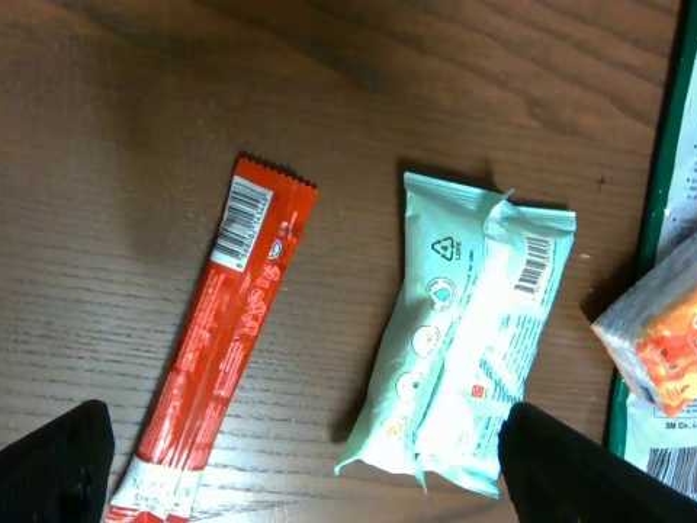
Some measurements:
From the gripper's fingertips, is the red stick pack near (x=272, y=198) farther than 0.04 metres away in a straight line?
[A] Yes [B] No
A
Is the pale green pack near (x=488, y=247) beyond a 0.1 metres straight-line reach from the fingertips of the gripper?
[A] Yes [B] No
A
